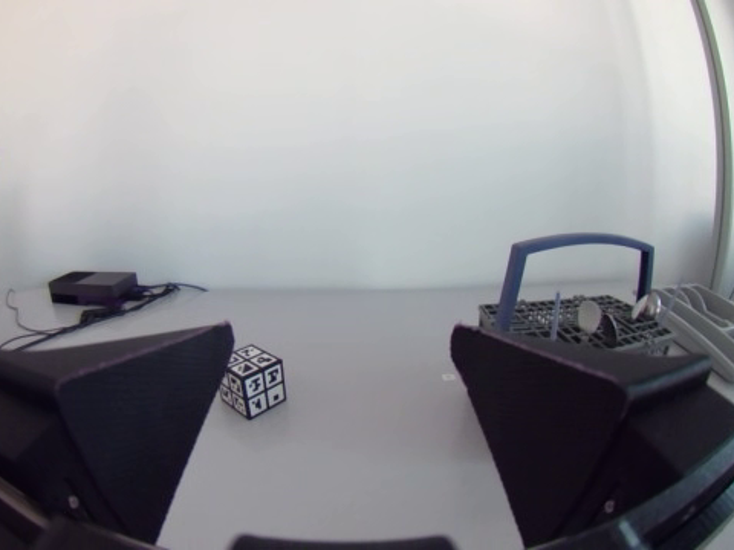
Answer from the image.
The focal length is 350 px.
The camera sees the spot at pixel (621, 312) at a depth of 14 inches.
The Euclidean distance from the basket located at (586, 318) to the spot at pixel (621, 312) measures 4 inches.
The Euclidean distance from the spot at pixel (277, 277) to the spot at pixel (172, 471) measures 30 inches.
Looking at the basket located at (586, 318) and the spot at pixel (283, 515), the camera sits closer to the spot at pixel (283, 515).
